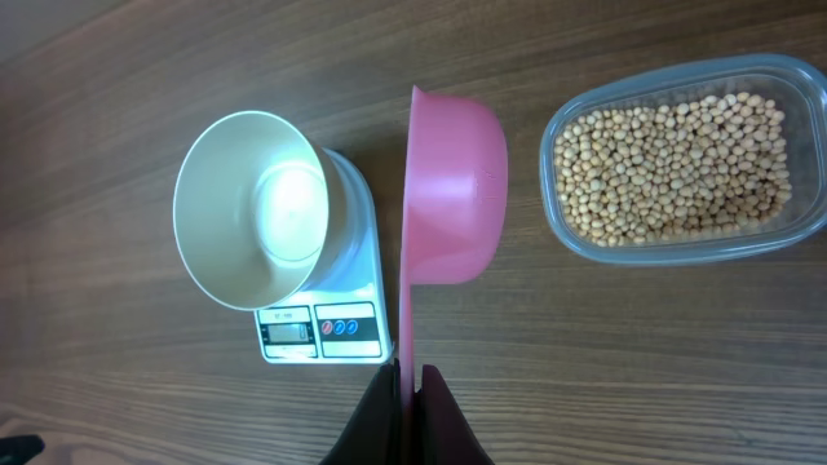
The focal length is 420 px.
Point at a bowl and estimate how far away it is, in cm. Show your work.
Position in the image: (777, 76)
Edges: (675, 66), (700, 262)
Apparent size = √((700 − 675)² + (262 − 66)²) = 198 px
Real size ≈ 12.3 cm
Distance = focal length × real size ÷ apparent size = 420 × 12.3 ÷ 198 = 26.1 cm
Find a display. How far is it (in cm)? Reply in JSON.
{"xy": [286, 333], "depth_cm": 43.6}
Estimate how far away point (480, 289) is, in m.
0.377
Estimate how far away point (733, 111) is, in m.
0.275
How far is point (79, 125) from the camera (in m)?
0.600
